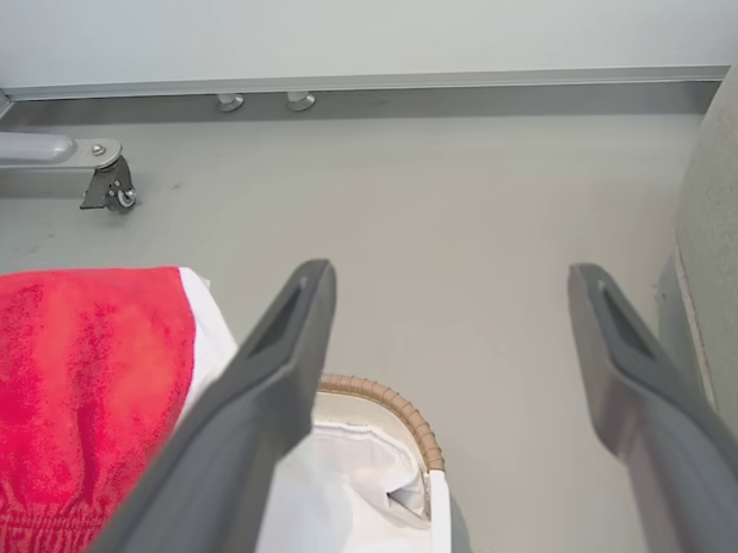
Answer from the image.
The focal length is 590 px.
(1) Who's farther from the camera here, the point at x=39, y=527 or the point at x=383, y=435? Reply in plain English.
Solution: It's the point at x=383, y=435.
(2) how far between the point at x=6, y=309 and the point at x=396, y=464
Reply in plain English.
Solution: 9.0 inches or so.
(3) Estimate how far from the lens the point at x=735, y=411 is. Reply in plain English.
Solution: It's 11.4 inches away.
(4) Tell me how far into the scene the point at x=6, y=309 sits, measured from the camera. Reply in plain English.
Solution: Around 8.3 inches.
